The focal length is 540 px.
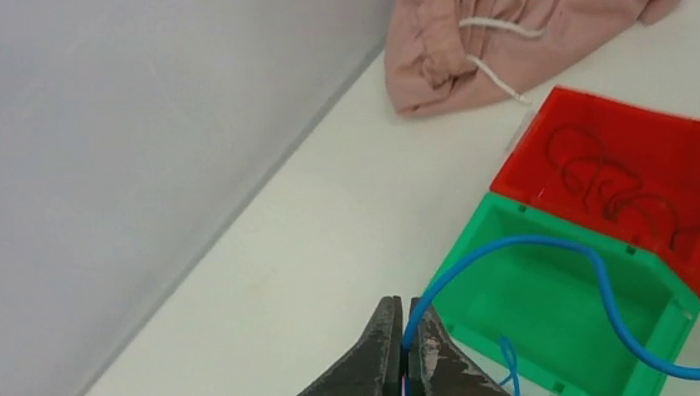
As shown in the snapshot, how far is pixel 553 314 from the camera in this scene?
1.447 feet

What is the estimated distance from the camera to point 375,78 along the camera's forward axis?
683 millimetres

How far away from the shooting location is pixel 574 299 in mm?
439

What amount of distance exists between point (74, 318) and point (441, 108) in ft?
1.460

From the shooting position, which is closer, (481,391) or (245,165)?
(481,391)

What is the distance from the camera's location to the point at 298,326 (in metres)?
0.541

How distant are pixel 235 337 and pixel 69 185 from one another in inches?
8.27

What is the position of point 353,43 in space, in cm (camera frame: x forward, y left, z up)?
(70.2, -0.7, 19.3)

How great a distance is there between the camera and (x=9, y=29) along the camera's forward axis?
45.9 centimetres

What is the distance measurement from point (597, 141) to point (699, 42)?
0.173 meters

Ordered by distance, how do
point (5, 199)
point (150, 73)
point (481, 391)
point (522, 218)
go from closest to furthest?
point (481, 391)
point (522, 218)
point (5, 199)
point (150, 73)

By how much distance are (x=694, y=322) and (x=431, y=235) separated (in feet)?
0.803

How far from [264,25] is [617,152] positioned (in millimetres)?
385

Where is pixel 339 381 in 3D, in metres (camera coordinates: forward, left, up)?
(0.088, 0.002, -0.030)

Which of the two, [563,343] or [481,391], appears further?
[563,343]

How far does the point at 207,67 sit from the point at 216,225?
7.14 inches

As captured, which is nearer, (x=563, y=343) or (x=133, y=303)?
(x=563, y=343)

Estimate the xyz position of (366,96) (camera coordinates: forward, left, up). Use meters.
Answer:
(0.672, -0.022, 0.122)

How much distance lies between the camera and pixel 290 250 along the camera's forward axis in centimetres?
59.5

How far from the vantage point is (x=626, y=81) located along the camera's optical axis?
0.533m

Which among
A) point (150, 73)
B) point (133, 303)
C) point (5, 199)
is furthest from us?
point (133, 303)

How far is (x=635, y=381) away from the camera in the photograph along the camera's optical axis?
13.81 inches

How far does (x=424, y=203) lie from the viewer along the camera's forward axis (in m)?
0.557
